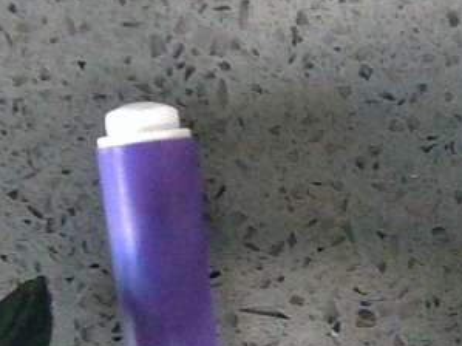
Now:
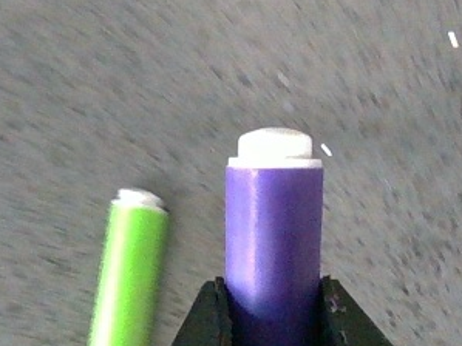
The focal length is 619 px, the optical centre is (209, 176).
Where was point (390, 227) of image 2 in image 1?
[122, 34]
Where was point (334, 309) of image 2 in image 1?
on the gripper
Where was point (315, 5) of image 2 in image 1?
out of view
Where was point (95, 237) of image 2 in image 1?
out of view
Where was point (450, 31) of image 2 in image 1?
out of view
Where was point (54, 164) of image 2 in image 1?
out of view
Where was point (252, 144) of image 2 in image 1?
moved
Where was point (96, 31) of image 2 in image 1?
out of view
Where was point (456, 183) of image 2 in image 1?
out of view
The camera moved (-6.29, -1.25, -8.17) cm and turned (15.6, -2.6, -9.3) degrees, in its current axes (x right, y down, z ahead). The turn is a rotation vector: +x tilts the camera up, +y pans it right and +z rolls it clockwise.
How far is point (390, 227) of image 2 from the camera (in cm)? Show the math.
Same point in image 1: (122, 34)
Lens distortion: small
Without the rotation = (122, 34) rotated by (-15.6, 2.6, 9.3) degrees = (162, 195)
Shift in x = 162 - 390 = -228 px
Pixels from centre = 162 - 209 = -47 px
Depth = (focal length * move right - pixels from centre * move ahead) / shift = (619 * (-6.29) - (-47) * (-8.17)) / (-228) = (-3893.51 - 383.99) / (-228) = -4277.5 / (-228) = 18.8 cm
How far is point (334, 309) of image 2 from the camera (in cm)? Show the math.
Same point in image 1: it moves with the camera, so can't triangulate
Estimated depth ~ 8.9 cm
